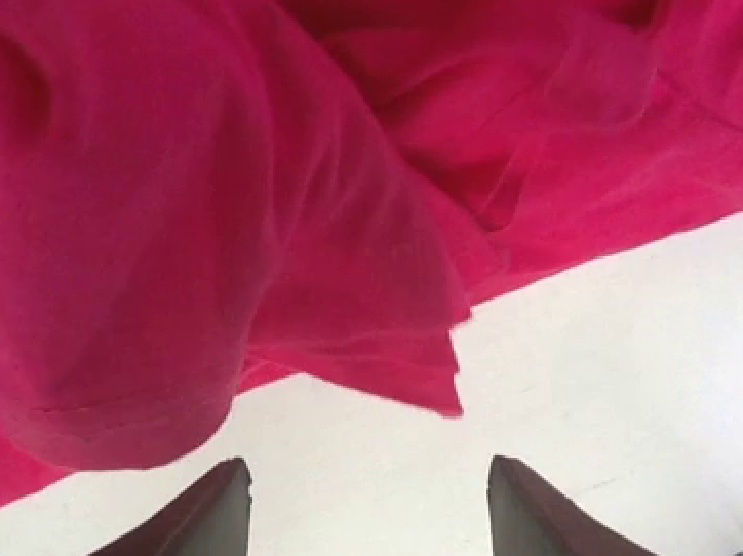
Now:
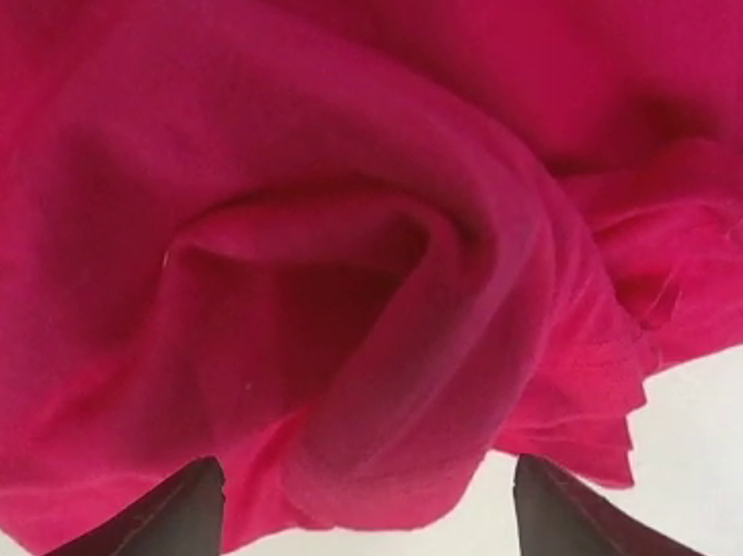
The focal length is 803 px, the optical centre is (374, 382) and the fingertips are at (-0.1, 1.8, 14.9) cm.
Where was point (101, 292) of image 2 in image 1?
out of view
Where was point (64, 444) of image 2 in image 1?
out of view
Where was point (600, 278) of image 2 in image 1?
[383, 151]
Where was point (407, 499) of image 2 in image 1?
[127, 433]
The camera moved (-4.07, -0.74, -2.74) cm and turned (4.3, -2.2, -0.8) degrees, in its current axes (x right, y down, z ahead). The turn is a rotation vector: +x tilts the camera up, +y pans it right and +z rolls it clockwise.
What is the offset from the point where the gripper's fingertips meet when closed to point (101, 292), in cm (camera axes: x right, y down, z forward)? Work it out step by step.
In image 1: out of view, so can't triangulate
Depth by eye ≈ 13.9 cm
Right of the camera = (x − centre x) × depth ÷ focal length = (101 − 374) × 13.9 ÷ 803 = -4.7 cm
Down from the camera = (y − centre y) × depth ÷ focal length = (292 − 382) × 13.9 ÷ 803 = -1.6 cm
Offset = (right, down, depth) − fingertips = (-4.7, -1.6, 13.9) − (-0.1, 1.8, 14.9) = (-4.6, -3.4, -1.0) cm
Is that point where the fingertips would close? no
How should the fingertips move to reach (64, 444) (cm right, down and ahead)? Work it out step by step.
In image 1: out of view, so can't triangulate
Depth by eye ≈ 15.7 cm
Right of the camera = (x − centre x) × depth ÷ focal length = (64 − 374) × 15.7 ÷ 803 = -6.1 cm
Down from the camera = (y − centre y) × depth ÷ focal length = (444 − 382) × 15.7 ÷ 803 = 1.2 cm
Offset = (right, down, depth) − fingertips = (-6.1, 1.2, 15.7) − (-0.1, 1.8, 14.9) = (-6.0, -0.6, 0.8) cm
Is that point where the fingertips would close? no
